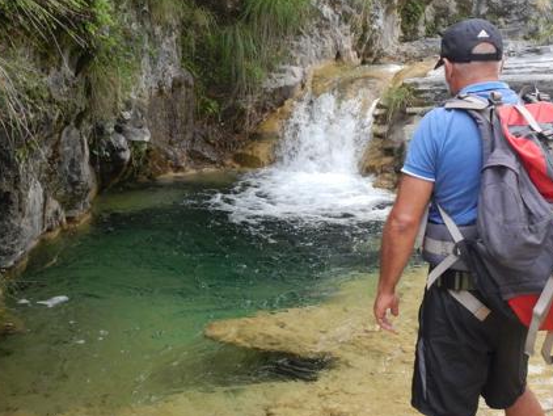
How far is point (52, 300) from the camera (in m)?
4.240
